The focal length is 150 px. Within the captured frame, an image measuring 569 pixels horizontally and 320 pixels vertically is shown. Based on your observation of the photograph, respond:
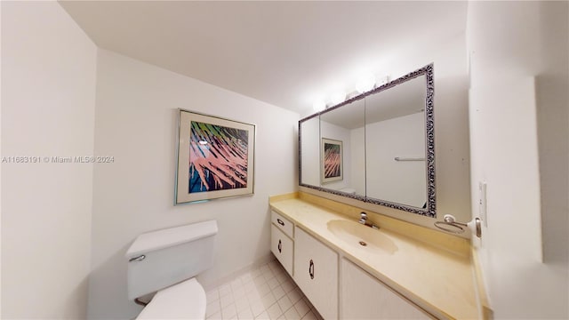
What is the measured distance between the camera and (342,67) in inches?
45.8

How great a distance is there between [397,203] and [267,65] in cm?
135

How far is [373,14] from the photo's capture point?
2.53 ft

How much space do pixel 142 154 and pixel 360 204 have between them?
68.7 inches

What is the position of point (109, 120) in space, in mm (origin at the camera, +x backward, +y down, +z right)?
(-1027, -265, -1169)

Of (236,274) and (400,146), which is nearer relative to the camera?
(400,146)

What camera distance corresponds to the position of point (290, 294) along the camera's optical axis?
136 cm

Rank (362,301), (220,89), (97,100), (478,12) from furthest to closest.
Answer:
(220,89) > (97,100) > (362,301) > (478,12)

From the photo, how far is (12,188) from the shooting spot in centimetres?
60

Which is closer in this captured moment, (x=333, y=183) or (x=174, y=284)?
(x=174, y=284)

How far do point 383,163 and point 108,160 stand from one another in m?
1.94

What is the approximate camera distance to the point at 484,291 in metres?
0.49

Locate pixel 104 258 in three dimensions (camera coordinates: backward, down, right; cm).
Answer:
(-103, 66, -120)

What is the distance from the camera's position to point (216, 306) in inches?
49.6

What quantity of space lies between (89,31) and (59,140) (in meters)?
0.66

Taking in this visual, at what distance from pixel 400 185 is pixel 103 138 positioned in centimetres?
203

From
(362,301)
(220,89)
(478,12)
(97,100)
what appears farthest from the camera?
(220,89)

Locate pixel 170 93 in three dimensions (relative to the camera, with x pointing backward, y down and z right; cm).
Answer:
(-122, -53, -91)

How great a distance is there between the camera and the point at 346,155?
1.44 m

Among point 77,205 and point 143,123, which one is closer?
point 77,205

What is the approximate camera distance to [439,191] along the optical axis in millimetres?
912

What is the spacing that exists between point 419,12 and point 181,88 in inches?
62.9

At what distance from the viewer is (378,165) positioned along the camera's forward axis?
1197mm
